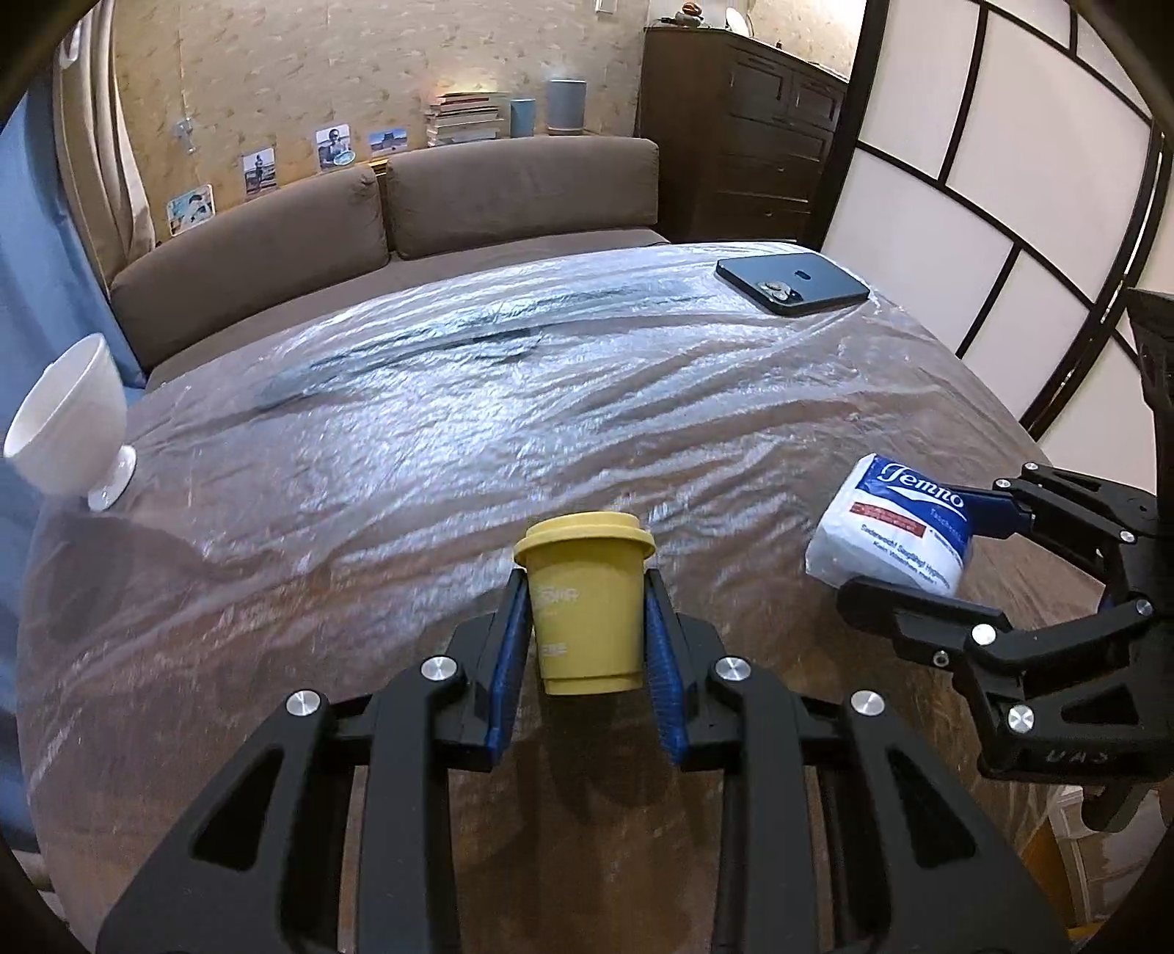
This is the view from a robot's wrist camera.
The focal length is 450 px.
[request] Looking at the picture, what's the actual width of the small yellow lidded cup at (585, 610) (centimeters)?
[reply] I'd estimate 3 cm.
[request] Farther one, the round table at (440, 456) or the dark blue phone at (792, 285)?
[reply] The dark blue phone.
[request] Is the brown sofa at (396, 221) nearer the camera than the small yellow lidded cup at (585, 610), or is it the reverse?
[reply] The small yellow lidded cup.
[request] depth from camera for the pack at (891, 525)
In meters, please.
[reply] Around 0.11 m.
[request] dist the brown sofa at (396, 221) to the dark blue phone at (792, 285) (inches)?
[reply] 49 in
